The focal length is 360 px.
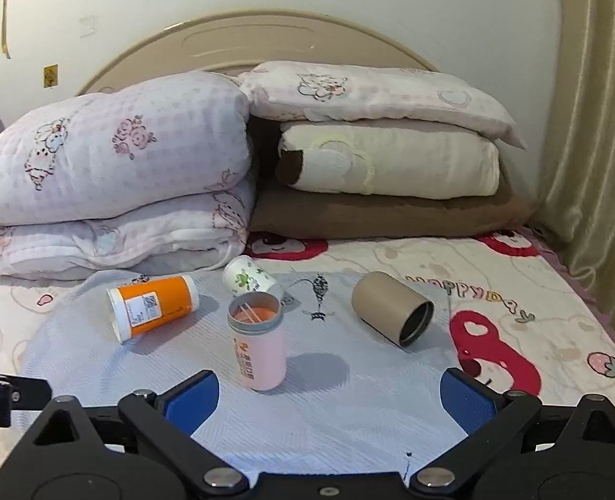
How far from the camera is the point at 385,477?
0.05 meters

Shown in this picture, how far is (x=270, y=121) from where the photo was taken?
2.511 ft

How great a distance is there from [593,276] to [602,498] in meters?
1.25

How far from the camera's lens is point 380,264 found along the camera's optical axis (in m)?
0.72

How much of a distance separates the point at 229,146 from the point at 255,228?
7.76 inches

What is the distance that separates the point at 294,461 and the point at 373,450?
8.6 centimetres

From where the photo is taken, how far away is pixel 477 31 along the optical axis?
0.98 metres

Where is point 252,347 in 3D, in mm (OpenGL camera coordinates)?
(-60, -104, -374)

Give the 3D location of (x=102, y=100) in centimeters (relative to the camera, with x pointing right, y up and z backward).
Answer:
(-42.3, 31.8, -61.1)

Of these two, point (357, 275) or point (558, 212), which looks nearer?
point (357, 275)

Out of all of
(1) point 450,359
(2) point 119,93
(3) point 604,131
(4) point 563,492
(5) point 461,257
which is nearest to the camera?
(4) point 563,492

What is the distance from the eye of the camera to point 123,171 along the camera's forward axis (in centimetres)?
57.4

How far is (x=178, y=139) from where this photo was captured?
22.49 inches

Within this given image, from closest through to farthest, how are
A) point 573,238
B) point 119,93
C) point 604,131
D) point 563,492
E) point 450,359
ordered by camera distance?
point 563,492
point 450,359
point 119,93
point 604,131
point 573,238

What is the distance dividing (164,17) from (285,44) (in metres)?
0.44

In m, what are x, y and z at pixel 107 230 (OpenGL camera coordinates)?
(-0.403, 0.048, -0.648)

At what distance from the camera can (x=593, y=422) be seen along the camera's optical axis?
6.4 cm

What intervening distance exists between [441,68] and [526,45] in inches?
15.01

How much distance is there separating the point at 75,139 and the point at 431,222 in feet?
2.51

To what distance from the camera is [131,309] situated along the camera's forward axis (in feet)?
1.51

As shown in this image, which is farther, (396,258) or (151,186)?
(396,258)

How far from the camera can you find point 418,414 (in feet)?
1.26

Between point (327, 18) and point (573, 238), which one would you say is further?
point (573, 238)
